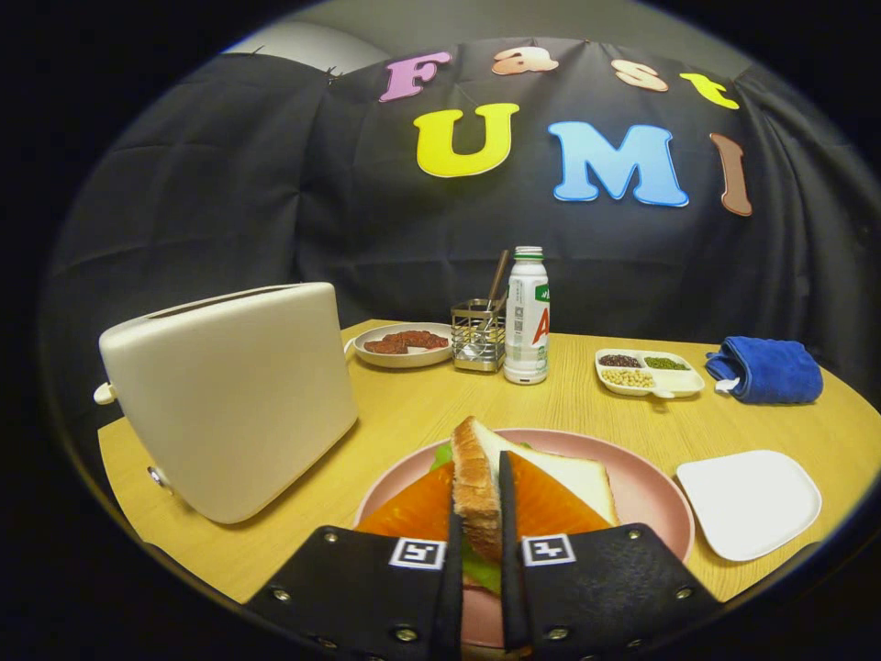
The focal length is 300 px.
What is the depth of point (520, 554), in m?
0.063
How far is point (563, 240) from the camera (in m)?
0.682
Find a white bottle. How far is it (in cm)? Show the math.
Pixel: (527, 318)
Edges: (504, 314), (548, 315)
Size in the image = sqrt((548 - 504)**2 + (315 - 314)**2) = 44 px
True size ~ 5.8 cm
Depth = focal length * true size / size in the image = 300 * 5.8 / 44 = 39.5 cm
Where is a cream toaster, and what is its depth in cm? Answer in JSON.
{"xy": [234, 394], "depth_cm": 14.0}
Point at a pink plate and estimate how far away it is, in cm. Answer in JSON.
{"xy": [654, 487], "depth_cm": 17.6}
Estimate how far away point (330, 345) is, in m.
0.242
